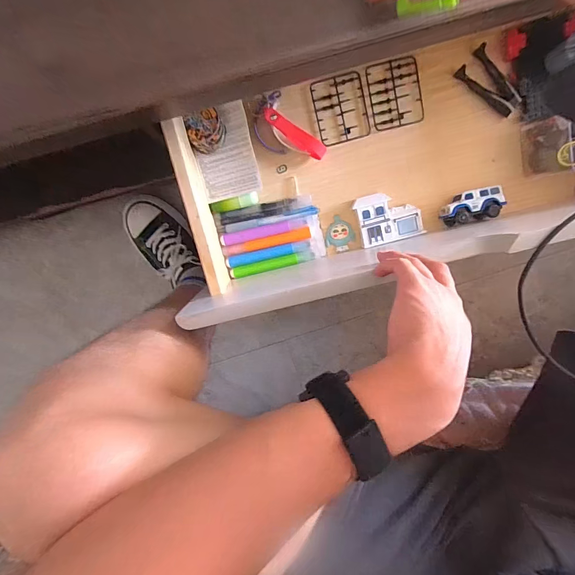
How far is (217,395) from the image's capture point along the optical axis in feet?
2.651

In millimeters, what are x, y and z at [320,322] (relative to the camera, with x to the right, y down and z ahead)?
(72, 75, 767)

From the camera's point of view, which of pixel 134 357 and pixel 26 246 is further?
pixel 26 246

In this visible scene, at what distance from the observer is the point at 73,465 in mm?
214

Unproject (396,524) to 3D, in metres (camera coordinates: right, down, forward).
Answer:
(0.097, 0.212, 0.317)

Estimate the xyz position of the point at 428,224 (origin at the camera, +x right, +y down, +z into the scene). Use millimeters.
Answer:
(206, -92, 518)

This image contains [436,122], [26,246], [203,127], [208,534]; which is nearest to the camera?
[208,534]

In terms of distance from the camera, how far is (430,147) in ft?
1.629

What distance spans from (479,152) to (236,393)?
641 millimetres

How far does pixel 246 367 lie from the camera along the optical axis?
2.544 feet

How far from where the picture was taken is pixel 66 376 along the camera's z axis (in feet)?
0.875

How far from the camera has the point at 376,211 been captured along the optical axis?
49.8 centimetres

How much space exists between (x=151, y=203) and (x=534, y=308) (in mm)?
818

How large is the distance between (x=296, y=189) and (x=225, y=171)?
0.100 meters

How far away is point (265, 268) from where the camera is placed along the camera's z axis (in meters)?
0.527

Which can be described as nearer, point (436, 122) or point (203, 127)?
point (203, 127)

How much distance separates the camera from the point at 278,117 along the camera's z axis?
1.520 ft

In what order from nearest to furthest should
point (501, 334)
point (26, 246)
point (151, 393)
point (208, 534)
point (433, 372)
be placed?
point (208, 534), point (433, 372), point (151, 393), point (26, 246), point (501, 334)

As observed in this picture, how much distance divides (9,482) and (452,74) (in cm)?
61.3

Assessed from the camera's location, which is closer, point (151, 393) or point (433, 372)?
point (433, 372)

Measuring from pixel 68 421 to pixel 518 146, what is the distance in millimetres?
604

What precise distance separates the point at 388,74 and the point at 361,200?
16.8 cm

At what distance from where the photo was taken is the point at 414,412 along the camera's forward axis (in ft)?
0.708
